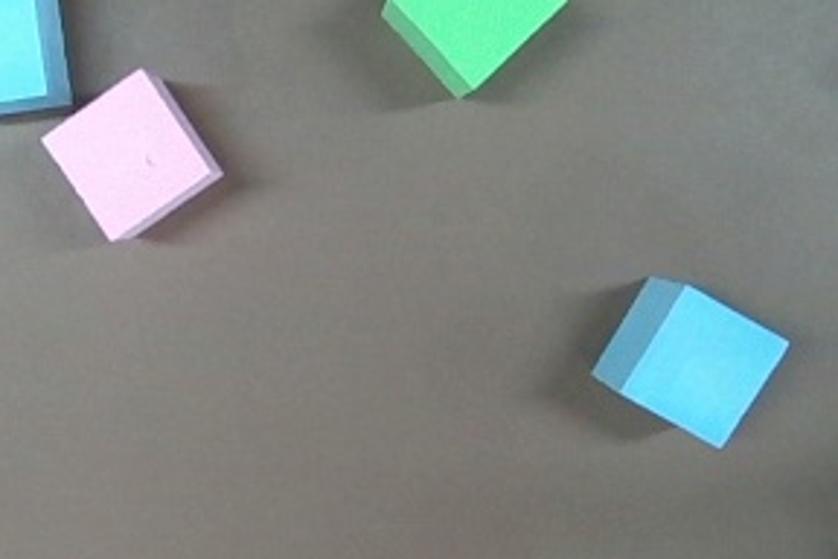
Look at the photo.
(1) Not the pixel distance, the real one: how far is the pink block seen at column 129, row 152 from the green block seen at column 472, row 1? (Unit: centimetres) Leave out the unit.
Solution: 17.6
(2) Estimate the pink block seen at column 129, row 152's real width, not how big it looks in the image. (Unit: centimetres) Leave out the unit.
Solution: 6.2
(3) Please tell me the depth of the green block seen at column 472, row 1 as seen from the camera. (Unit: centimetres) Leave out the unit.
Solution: 52.3
